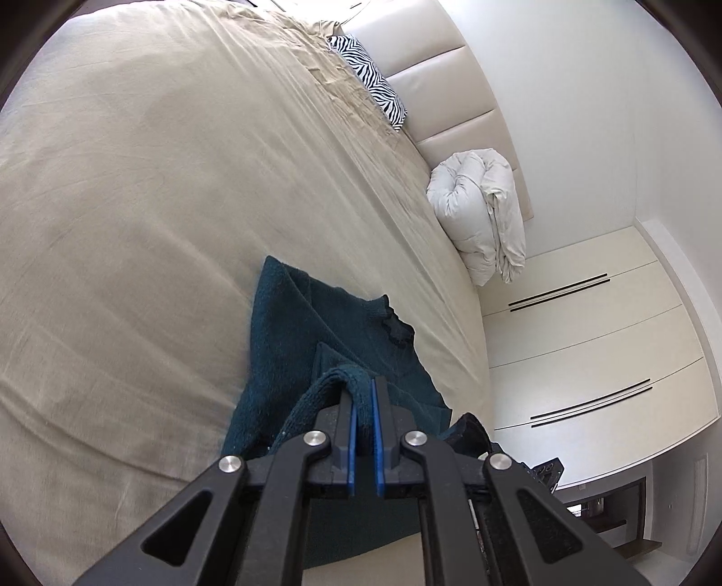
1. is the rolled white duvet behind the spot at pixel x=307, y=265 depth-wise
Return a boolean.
True
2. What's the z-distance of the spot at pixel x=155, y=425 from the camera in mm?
119
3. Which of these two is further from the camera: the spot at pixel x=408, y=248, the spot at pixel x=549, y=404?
spot at pixel x=549, y=404
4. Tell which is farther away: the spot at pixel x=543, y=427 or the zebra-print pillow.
spot at pixel x=543, y=427
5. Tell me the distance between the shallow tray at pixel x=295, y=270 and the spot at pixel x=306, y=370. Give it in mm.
Can't see any shallow tray.
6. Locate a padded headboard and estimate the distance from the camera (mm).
x=456, y=90, 1115 millimetres
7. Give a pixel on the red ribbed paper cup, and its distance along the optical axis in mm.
Not in this picture.
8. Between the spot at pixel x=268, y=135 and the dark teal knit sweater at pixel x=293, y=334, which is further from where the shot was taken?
spot at pixel x=268, y=135
